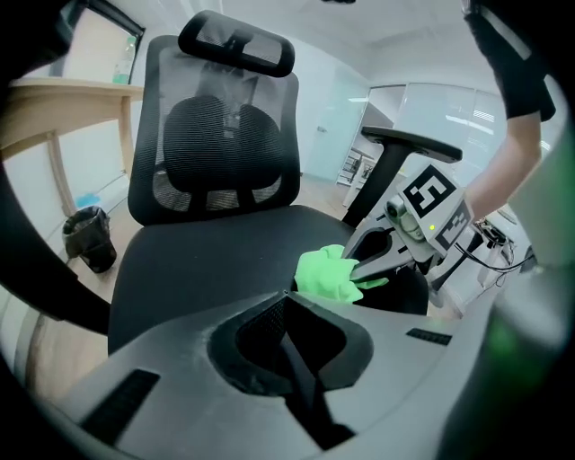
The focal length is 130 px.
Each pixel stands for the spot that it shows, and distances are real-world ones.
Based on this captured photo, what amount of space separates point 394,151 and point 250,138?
1.171ft

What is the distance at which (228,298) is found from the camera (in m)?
0.14

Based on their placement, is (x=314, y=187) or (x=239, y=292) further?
(x=314, y=187)

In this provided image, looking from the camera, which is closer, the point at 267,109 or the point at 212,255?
the point at 212,255

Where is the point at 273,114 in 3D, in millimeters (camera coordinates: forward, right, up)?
(336, -41, 339)

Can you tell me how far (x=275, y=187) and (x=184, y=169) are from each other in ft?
0.86

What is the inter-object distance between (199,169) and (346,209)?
1.96 meters

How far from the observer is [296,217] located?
0.35 meters

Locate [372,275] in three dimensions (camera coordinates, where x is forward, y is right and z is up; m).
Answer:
(0.153, 0.109, -0.061)

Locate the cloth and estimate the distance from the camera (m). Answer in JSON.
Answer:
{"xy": [324, 275], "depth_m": 0.169}

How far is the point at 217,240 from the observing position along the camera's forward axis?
221mm

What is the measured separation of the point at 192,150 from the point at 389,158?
0.45 meters

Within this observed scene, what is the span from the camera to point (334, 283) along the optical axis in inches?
6.23

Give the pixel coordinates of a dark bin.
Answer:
[91, 238]

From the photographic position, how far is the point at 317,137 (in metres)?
2.31

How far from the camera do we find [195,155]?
242 mm

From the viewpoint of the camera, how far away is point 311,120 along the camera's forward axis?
2105 millimetres

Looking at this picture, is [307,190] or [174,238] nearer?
[174,238]

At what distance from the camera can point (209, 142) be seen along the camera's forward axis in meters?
0.25

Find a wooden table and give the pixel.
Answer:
(64, 98)
